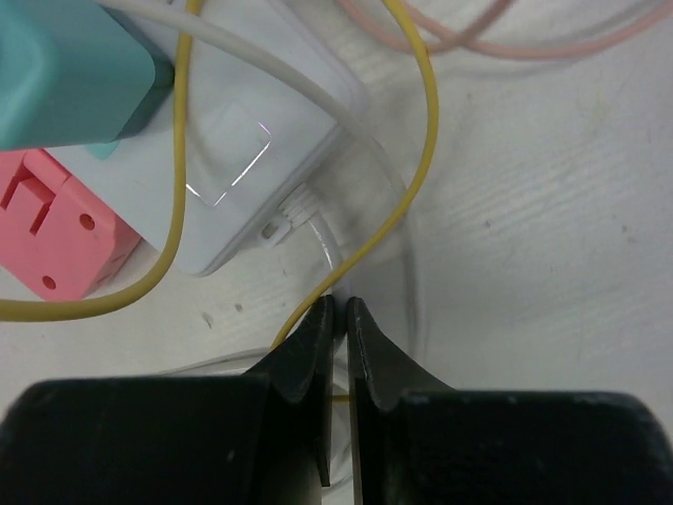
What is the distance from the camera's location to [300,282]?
0.520 feet

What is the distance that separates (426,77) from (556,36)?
41 mm

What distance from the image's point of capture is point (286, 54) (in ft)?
0.353

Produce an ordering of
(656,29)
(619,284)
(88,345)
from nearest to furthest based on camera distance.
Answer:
(656,29) → (619,284) → (88,345)

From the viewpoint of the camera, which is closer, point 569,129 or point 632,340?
point 569,129

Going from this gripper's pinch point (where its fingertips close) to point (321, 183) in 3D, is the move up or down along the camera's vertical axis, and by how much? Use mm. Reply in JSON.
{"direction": "up", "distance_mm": 44}

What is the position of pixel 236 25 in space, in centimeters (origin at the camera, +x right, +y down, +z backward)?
(-2.8, -6.1, -10.7)

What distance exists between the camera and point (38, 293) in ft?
0.500

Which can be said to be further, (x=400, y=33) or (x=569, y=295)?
(x=569, y=295)

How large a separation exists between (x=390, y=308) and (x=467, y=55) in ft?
0.293

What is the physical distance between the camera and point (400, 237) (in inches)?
5.80

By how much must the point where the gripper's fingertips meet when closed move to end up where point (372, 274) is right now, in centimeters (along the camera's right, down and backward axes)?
(1.2, -1.2, -0.4)

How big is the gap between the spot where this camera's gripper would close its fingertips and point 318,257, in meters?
0.021

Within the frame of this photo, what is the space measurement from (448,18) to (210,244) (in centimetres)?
9.9

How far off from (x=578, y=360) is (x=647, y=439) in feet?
0.465

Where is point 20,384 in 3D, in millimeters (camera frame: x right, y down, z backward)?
(-156, 60, -196)

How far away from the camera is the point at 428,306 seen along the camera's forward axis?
155 mm

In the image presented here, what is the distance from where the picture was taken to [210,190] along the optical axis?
0.395 ft

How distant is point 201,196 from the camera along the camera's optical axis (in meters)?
0.121

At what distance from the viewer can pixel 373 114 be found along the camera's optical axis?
0.441 feet

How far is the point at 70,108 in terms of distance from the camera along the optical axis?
89 mm

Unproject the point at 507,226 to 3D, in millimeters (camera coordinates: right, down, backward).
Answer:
(56, -11, -141)

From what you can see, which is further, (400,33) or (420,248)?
(420,248)

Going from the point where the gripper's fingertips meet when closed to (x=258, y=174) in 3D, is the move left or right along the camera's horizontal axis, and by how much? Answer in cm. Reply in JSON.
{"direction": "left", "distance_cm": 2.3}

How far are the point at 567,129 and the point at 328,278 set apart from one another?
0.092m

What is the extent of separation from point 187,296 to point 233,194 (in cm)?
6.6

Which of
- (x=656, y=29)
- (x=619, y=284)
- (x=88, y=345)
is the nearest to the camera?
(x=656, y=29)
